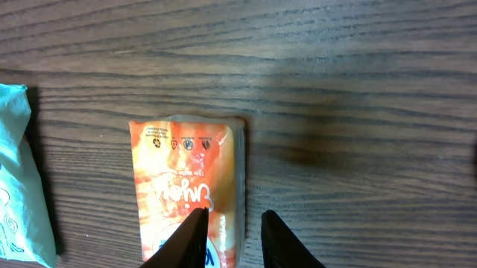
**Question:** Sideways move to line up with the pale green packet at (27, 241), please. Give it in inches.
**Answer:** 5.0 in left.

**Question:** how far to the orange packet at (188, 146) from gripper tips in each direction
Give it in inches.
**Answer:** The orange packet at (188, 146) is 0.8 in left, 0.8 in up and 0.9 in forward.

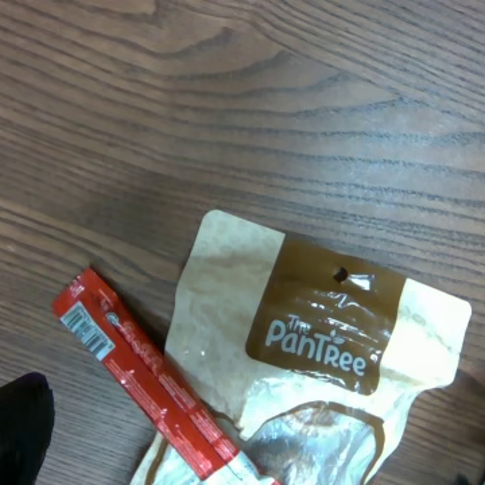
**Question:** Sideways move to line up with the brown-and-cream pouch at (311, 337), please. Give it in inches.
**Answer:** 0.7 in right.

